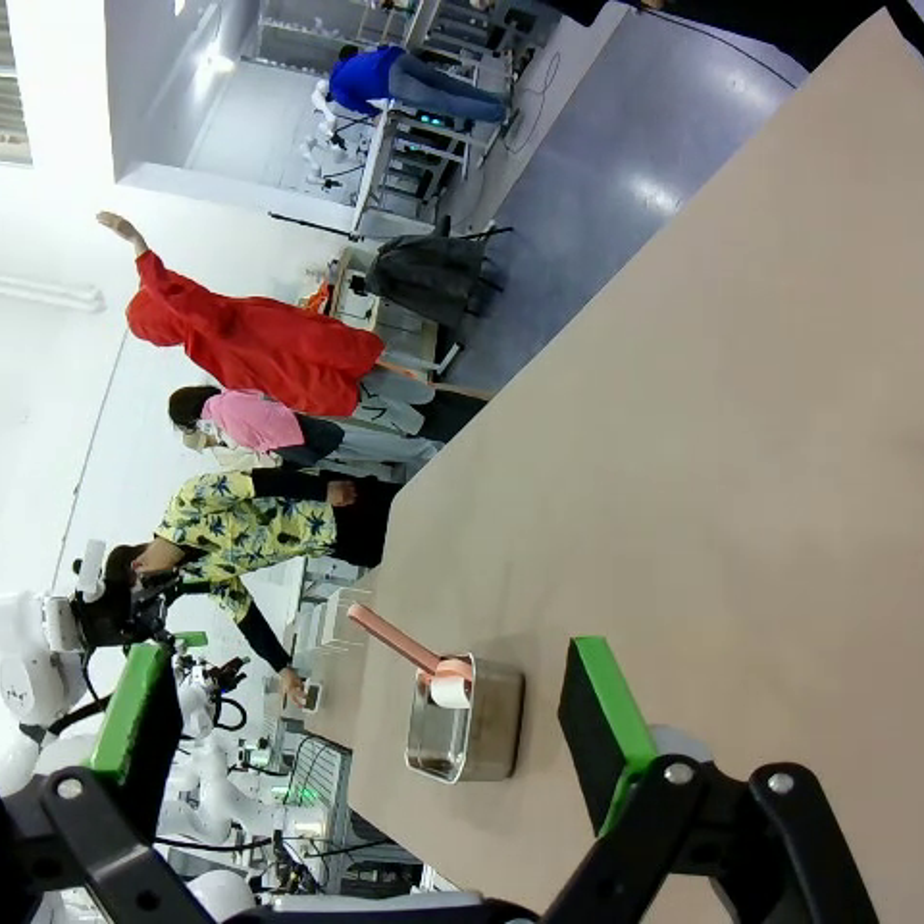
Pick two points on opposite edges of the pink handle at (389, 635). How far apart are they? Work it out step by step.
Real span ≈ 10.8 cm
Edges: (349, 608), (437, 667)
Apparent span = sqrt((437 - 349)^2 + (667 - 608)^2) = 106 px
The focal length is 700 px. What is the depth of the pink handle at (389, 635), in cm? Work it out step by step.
Depth = focal length * real span / apparent span = 700 * 10.8 / 106 = 71.3 cm
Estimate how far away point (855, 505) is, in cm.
30.5
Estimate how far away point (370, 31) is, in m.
4.14
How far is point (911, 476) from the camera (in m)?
0.27
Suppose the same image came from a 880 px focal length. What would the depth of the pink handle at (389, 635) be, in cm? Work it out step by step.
Depth = focal length * real span / apparent span = 880 * 10.8 / 106 = 89.7 cm
